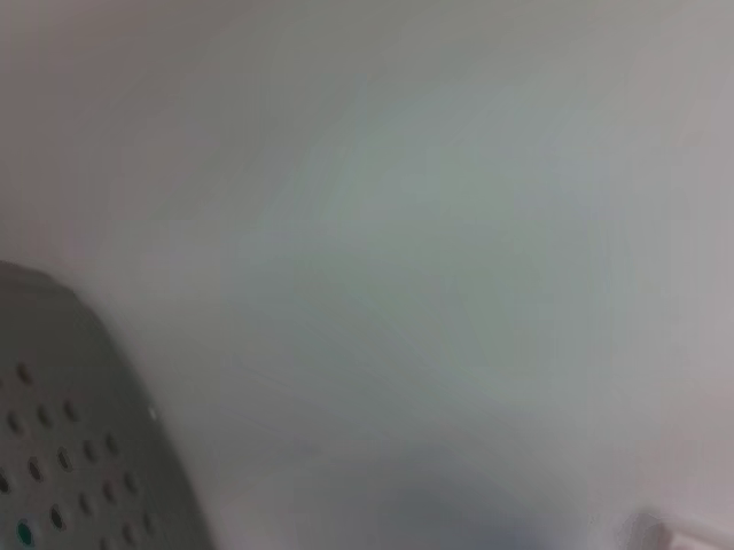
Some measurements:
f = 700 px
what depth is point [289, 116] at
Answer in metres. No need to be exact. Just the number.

0.20

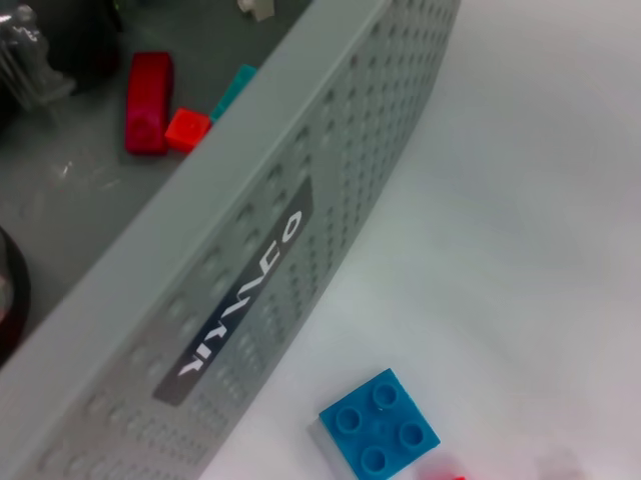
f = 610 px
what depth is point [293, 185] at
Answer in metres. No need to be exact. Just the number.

0.13

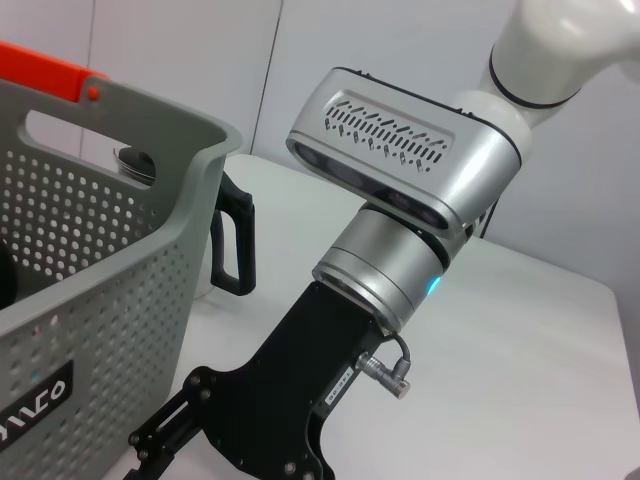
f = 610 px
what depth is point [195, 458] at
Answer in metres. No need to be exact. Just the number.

0.38

